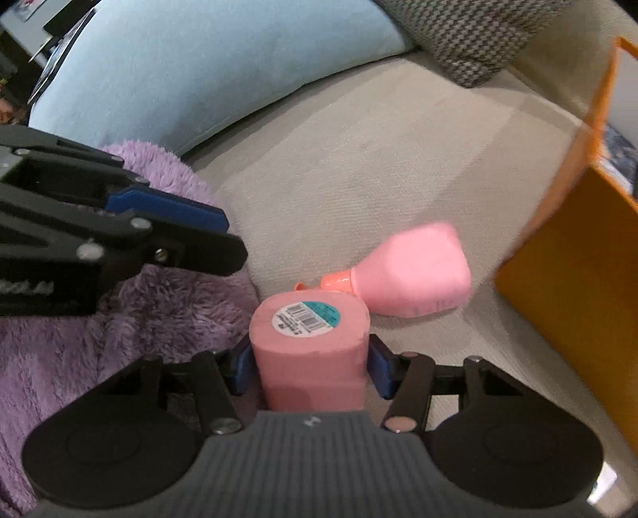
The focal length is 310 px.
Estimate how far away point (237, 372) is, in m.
0.091
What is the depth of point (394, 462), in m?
0.046
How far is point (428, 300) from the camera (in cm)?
12.4
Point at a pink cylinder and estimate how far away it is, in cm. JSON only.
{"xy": [309, 338], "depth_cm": 9.9}
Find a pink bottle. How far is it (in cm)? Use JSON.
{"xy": [417, 274], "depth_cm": 12.4}
